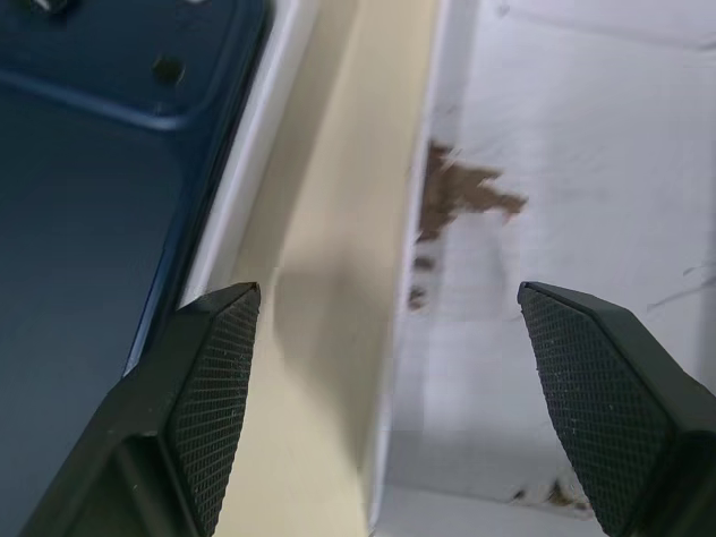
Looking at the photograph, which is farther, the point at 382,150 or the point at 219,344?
the point at 382,150

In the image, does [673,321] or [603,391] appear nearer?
[603,391]

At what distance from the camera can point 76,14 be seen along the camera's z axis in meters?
0.10

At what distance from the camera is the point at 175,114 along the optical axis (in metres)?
0.10

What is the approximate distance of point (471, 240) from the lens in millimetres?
129

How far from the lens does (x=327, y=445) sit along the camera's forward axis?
12.1 cm

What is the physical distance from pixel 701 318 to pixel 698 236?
24 millimetres

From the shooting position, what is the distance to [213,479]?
69mm

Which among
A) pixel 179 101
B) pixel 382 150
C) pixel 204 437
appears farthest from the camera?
pixel 382 150

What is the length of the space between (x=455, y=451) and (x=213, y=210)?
0.09 meters

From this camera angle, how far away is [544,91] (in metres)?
0.14

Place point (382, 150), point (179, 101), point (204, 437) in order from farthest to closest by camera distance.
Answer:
1. point (382, 150)
2. point (179, 101)
3. point (204, 437)

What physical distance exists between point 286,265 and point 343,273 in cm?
1.7

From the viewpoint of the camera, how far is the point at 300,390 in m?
0.12

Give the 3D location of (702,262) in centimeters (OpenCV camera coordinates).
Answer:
(10.1, -0.2, 13.0)

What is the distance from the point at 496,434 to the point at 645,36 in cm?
13.1

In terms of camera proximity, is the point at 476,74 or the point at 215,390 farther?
the point at 476,74

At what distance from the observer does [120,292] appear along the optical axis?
0.294 ft

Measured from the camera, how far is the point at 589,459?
7.4cm

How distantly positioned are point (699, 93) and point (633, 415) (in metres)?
0.12

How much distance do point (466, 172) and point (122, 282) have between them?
0.10 meters

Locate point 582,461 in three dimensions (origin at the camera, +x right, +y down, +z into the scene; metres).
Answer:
(0.038, 0.033, 0.075)

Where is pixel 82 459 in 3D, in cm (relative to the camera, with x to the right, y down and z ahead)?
(-3.3, 2.3, 5.3)
